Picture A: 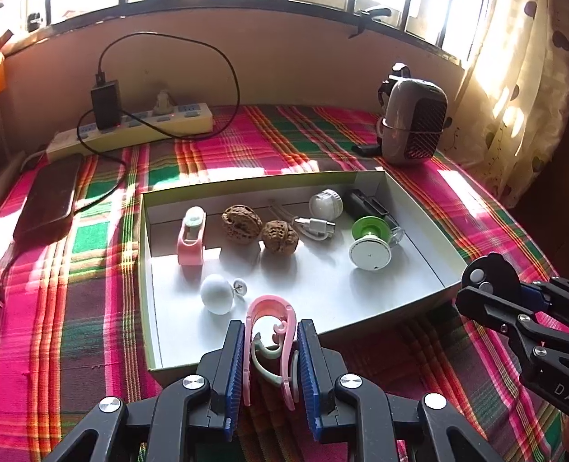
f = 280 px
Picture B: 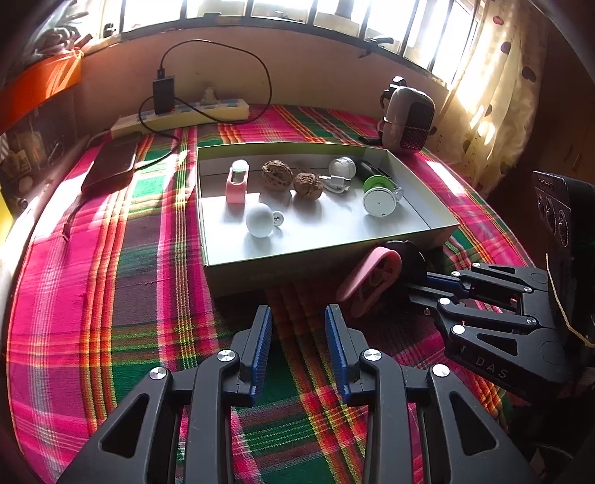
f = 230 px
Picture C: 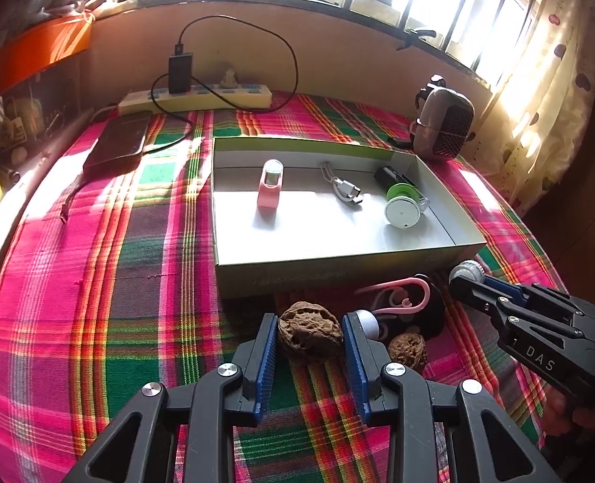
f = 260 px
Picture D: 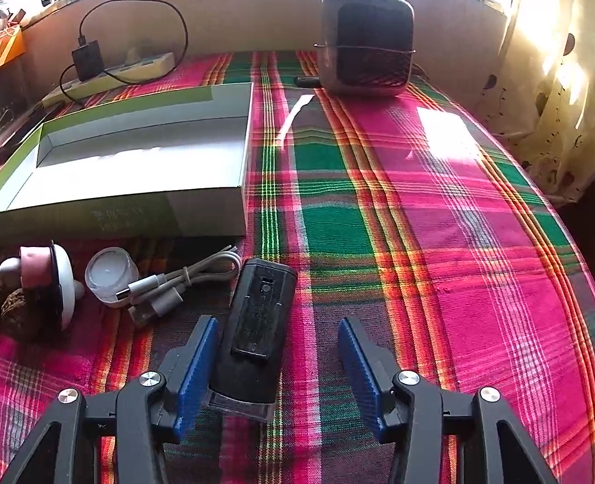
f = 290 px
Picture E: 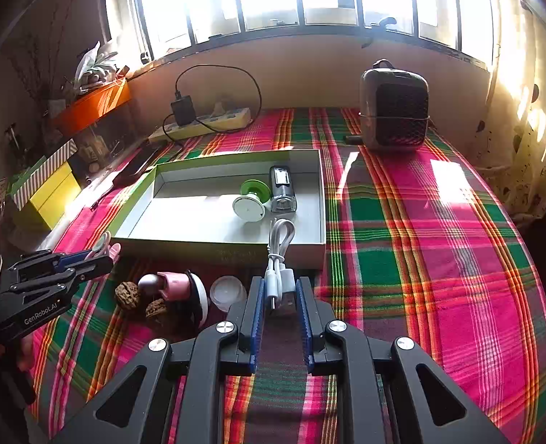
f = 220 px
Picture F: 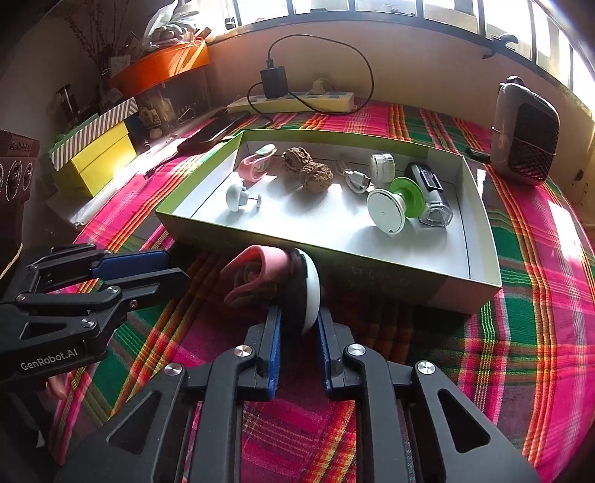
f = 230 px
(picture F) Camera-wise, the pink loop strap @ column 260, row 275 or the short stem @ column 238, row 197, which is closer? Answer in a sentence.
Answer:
I'd say the pink loop strap.
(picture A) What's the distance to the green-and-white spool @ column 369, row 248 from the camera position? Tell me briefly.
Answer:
Somewhere near 20.8 cm.
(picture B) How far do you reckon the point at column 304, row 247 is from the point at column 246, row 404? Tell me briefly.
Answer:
About 13.3 cm, straight-line.
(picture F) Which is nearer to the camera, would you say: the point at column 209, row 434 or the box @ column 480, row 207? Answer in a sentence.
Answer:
The point at column 209, row 434 is closer.
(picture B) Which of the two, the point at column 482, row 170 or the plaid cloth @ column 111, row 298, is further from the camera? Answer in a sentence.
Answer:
The more distant is the point at column 482, row 170.
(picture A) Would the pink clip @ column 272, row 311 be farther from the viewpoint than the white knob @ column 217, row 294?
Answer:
No
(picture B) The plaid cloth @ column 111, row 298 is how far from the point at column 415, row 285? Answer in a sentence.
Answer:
It comes to 21.6 cm.
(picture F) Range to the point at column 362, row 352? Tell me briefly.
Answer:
Looks like 7.6 cm.
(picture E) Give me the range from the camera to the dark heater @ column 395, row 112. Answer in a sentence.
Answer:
It's roughly 25.5 cm from the lens.
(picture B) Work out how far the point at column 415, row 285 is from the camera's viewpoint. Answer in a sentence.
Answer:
That's 14.1 cm.
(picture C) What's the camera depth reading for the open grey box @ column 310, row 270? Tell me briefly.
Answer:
15.3 cm, roughly.
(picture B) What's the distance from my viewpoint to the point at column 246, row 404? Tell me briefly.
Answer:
Depth: 6.5 cm.
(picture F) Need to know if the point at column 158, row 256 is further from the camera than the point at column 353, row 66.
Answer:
No
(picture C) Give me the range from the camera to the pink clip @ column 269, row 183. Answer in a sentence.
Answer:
It's about 21.7 cm away.
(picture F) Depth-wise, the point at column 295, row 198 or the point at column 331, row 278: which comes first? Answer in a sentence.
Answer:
Pretty sure it's the point at column 331, row 278.
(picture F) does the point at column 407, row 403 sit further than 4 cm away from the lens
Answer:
Yes
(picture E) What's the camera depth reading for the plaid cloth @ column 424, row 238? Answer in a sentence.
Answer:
It's roughly 18.8 cm from the lens.
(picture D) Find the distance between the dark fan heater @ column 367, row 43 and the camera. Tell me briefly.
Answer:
Somewhere near 24.9 cm.
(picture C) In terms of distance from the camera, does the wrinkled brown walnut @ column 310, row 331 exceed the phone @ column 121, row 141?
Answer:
No
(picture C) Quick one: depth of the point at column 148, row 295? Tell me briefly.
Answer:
14.5 cm, roughly.
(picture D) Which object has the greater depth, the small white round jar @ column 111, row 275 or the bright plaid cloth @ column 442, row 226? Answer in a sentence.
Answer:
The bright plaid cloth lies farther out.
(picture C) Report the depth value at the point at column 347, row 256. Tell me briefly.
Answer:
15.0 cm.
